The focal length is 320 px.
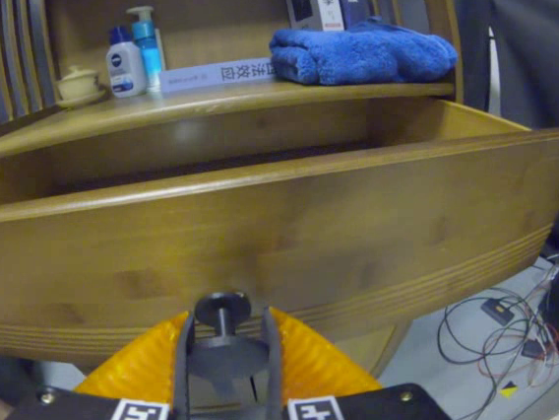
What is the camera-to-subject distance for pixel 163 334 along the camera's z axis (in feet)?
0.398

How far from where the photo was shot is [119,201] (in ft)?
0.411

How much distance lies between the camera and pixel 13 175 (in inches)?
10.84

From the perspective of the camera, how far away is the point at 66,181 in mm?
399

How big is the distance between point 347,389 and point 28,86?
57.1 centimetres

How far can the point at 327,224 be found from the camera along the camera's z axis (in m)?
0.150

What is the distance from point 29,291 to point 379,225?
195 mm

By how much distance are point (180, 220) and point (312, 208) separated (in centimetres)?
5.8

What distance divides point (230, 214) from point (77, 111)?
14.68 inches

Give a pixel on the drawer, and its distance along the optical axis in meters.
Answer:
[224, 225], 0.139 meters

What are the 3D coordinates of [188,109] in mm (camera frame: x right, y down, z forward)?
(-74, -96, 250)

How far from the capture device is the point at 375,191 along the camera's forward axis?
149 millimetres

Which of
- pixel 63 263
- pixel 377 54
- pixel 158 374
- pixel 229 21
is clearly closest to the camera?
pixel 158 374

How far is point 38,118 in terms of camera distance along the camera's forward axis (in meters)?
0.376

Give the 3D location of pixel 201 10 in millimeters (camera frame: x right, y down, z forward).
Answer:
(-131, -426, 479)

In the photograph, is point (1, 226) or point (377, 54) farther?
point (377, 54)

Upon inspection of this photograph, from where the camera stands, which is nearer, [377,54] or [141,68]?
[377,54]

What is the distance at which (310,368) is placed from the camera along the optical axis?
10.0 cm
